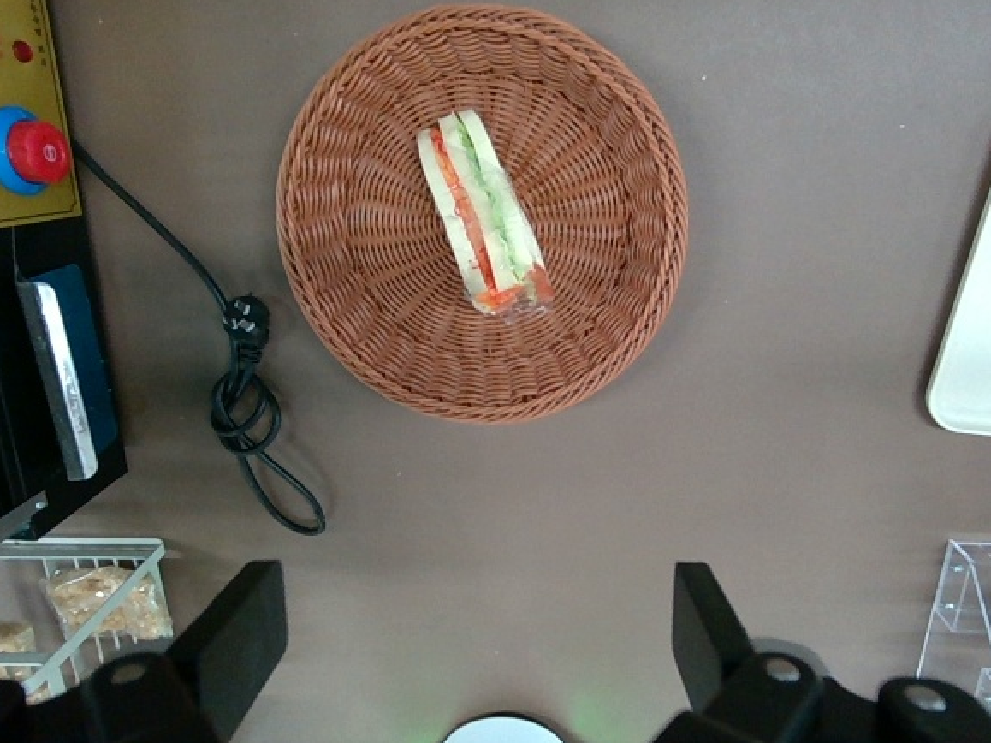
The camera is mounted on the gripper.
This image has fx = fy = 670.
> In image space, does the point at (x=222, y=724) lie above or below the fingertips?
Below
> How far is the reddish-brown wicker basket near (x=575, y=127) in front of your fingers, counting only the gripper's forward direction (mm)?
Approx. 352 millimetres
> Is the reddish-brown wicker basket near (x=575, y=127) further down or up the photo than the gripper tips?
Up
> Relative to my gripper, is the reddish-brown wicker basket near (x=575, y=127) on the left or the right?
Right
